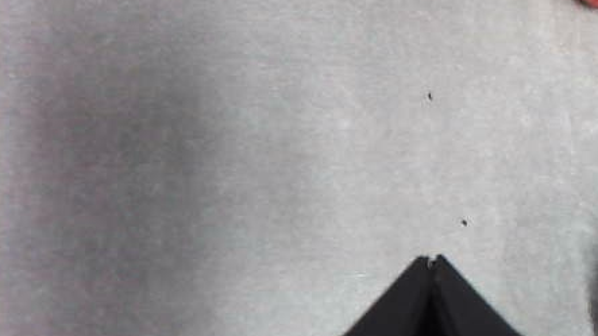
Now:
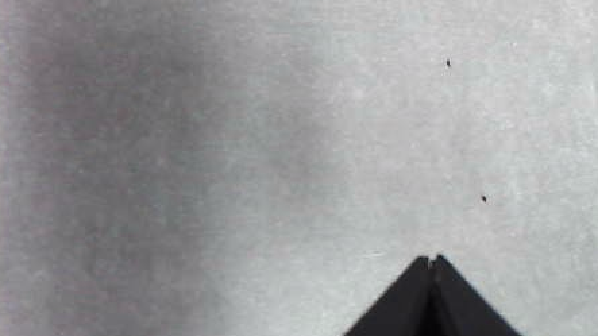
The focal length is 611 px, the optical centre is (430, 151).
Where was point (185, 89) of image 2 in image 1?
[182, 120]
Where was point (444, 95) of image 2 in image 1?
[426, 125]
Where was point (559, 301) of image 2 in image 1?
[538, 321]
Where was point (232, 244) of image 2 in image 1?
[224, 265]
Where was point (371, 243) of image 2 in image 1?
[357, 264]
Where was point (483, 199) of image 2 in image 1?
[464, 222]
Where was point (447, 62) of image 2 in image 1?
[429, 95]
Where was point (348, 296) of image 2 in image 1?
[334, 314]
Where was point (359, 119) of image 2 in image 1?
[346, 147]
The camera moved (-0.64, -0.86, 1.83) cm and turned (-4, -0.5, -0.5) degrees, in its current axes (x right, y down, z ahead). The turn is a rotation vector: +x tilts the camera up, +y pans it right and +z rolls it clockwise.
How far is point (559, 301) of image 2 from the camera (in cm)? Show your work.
Match in image 1: (538, 321)
Lens distortion: small
With the camera's turn undone = (538, 321) rotated by (4, 0.5, 0.5) degrees = (540, 277)
Disparity in y = 277 - 301 = -24 px
Pixels from centre = 277 - 151 = 126 px
Depth = (focal length * move down - pixels from centre * move ahead) / disparity = (611 * (-0.86) - 126 * 1.83) / (-24) = (-525.46 - 230.58) / (-24) = -756.04 / (-24) = 31.5 cm
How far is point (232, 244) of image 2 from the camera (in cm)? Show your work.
Match in image 1: (224, 265)
Lens distortion: small
With the camera's turn undone = (224, 265) rotated by (4, 0.5, 0.5) degrees = (231, 219)
Disparity in y = 219 - 244 = -25 px
Pixels from centre = 219 - 151 = 68 px
Depth = (focal length * move down - pixels from centre * move ahead) / disparity = (611 * (-0.86) - 68 * 1.83) / (-25) = (-525.46 - 124.44) / (-25) = -649.9 / (-25) = 26.0 cm
